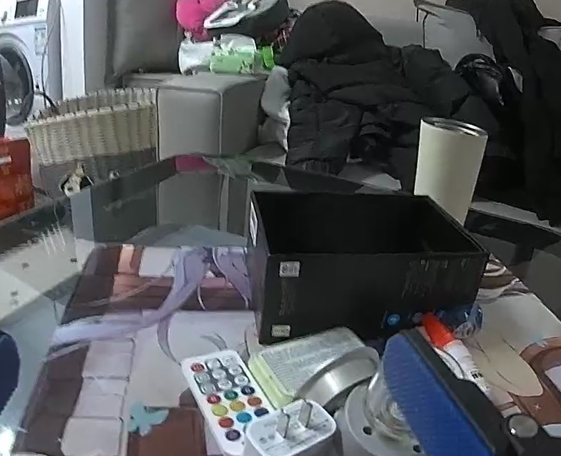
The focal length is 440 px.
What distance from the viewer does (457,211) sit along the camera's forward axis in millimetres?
499

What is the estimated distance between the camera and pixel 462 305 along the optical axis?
1.072 ft

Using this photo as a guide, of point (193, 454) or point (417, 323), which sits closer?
point (193, 454)

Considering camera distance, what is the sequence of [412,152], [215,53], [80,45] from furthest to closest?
[80,45] → [215,53] → [412,152]

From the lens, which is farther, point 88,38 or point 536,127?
point 88,38

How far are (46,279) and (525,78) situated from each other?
96.3 centimetres

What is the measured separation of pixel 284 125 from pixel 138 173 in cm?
55.0

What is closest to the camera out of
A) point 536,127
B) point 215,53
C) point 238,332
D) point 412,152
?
point 238,332

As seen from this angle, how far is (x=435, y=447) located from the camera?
0.09 metres

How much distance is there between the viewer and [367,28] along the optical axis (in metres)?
1.18

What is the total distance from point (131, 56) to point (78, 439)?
1507 millimetres

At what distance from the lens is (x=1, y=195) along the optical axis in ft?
4.36

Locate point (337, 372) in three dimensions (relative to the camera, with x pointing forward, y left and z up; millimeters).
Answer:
(219, -31, -75)

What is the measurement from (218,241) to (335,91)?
0.76m

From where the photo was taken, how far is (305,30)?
47.22 inches

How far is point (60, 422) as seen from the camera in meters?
0.21

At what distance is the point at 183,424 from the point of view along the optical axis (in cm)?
23.3

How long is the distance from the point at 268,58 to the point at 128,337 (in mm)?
1198

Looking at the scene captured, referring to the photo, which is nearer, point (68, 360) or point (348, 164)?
point (68, 360)

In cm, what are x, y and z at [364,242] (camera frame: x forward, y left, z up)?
(41.6, -8.1, -1.5)

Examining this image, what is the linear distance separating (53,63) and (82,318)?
4.780ft

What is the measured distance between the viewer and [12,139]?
128.8cm

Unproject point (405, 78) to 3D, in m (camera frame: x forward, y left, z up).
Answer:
(1.123, -0.353, 0.400)
